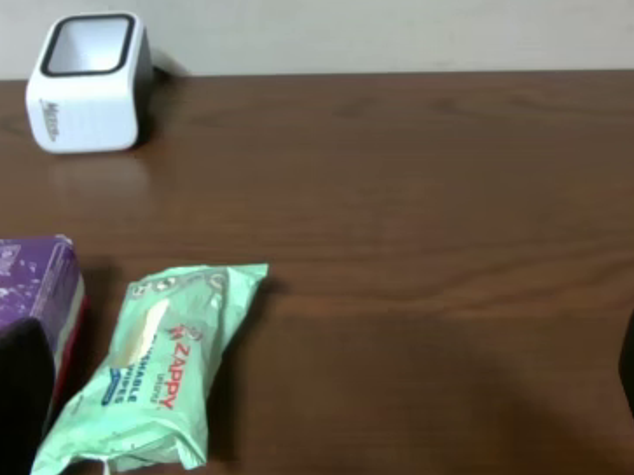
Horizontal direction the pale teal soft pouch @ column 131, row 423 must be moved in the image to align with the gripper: right.
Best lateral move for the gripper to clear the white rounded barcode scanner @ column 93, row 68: right.
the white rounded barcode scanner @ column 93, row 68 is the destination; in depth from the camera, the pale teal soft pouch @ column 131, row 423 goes farther
